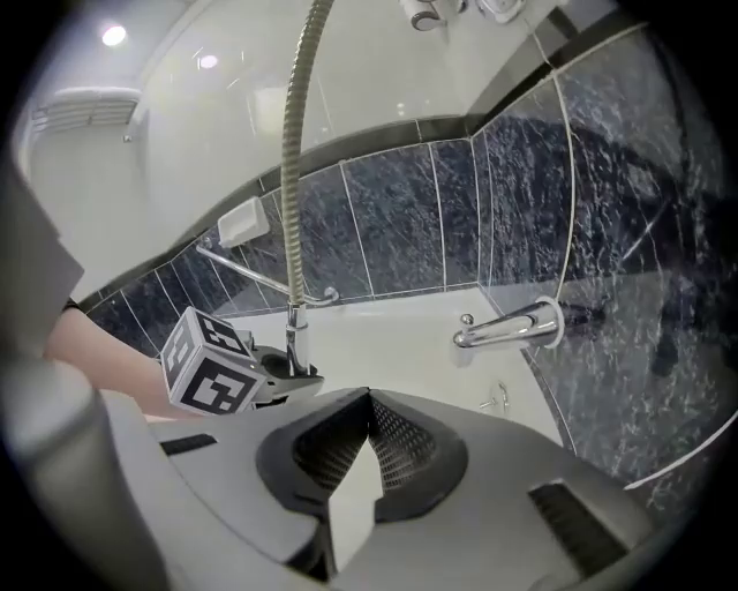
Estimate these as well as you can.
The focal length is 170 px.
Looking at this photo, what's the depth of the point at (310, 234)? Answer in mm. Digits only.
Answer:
501
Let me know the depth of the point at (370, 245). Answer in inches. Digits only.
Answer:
19.4
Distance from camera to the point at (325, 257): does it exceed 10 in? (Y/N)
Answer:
Y
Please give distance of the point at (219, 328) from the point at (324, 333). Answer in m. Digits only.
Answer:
0.407
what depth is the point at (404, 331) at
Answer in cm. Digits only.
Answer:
45.8
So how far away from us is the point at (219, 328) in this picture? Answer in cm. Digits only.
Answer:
13.7
